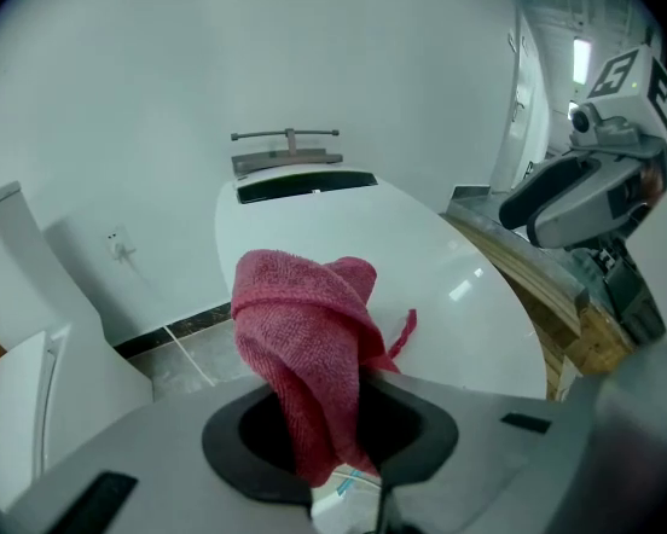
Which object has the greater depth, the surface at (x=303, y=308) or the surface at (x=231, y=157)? The surface at (x=231, y=157)
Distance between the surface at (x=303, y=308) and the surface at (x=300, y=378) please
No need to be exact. 0.03 m
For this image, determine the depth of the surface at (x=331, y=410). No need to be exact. 0.07 m
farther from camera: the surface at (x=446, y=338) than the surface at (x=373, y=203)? No
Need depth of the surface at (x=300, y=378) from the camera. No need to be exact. 0.07 m
